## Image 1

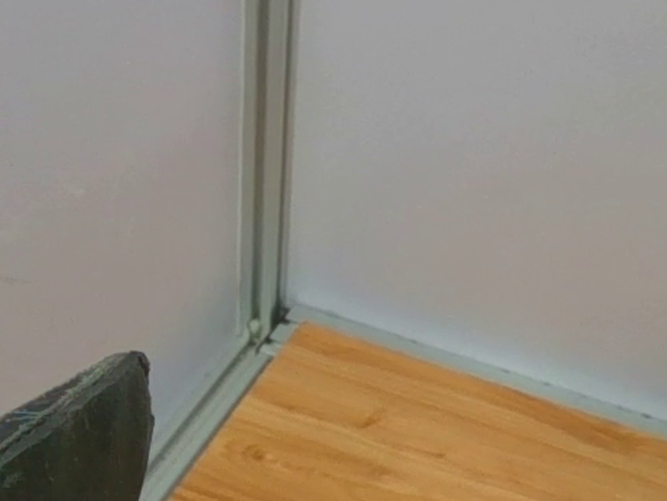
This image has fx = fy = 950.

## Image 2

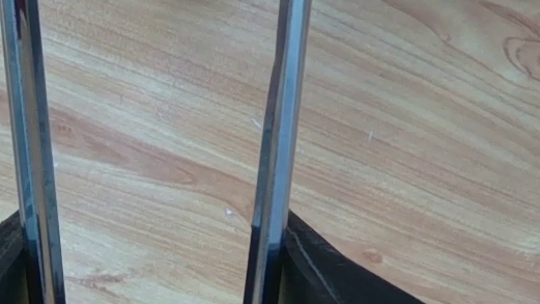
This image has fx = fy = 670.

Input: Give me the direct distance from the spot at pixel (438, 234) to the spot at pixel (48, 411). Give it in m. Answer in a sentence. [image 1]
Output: That's roughly 0.647 m.
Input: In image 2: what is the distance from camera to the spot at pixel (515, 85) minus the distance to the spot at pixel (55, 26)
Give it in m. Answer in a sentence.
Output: It's 0.039 m deeper.
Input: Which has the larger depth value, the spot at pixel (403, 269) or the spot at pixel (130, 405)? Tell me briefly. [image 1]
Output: the spot at pixel (403, 269)
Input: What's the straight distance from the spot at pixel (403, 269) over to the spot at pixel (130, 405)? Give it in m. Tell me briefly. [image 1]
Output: Straight line: 0.647 m.
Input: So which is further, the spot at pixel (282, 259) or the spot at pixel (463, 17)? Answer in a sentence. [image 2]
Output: The spot at pixel (463, 17) is farther.
